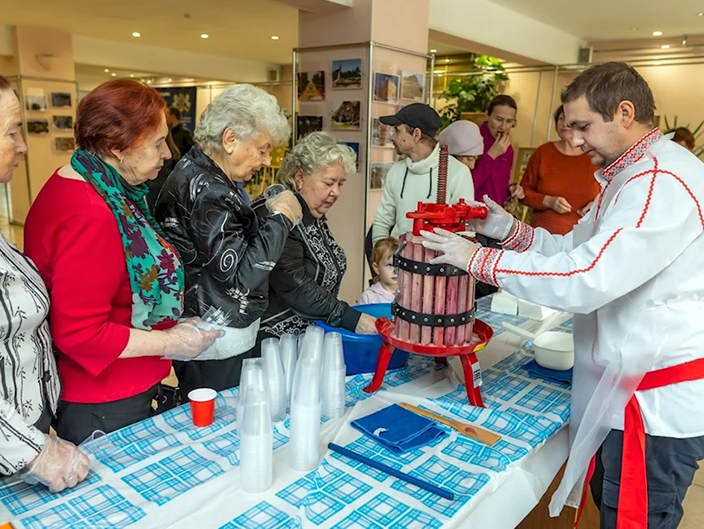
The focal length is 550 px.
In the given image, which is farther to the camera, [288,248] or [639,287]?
[288,248]

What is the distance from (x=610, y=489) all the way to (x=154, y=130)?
1356mm

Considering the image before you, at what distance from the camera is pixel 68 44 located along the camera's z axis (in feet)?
24.0

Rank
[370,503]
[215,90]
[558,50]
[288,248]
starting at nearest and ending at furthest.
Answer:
1. [370,503]
2. [288,248]
3. [558,50]
4. [215,90]

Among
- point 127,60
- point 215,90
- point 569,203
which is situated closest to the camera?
point 569,203

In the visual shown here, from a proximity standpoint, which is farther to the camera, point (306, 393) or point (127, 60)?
point (127, 60)

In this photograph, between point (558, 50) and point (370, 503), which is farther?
point (558, 50)

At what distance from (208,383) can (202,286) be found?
296 millimetres

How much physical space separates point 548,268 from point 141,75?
39.9ft

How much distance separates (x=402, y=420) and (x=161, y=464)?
53 centimetres

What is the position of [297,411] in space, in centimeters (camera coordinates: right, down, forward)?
(-11, 28, 106)

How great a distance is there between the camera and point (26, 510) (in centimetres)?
94

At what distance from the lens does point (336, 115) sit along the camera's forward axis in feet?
12.4

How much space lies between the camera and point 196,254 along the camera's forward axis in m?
1.44

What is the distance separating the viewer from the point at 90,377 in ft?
4.03

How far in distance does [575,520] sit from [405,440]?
30.7 inches

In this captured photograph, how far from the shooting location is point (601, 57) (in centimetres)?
712

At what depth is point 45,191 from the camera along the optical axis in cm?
115

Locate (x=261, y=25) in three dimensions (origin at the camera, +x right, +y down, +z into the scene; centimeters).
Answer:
(-109, -289, 661)

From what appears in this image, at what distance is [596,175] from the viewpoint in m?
1.38

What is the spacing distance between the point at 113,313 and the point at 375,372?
2.18ft

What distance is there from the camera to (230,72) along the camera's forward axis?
9927 mm

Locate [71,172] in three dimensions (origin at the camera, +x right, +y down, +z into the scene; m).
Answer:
(-0.60, -0.19, 1.15)
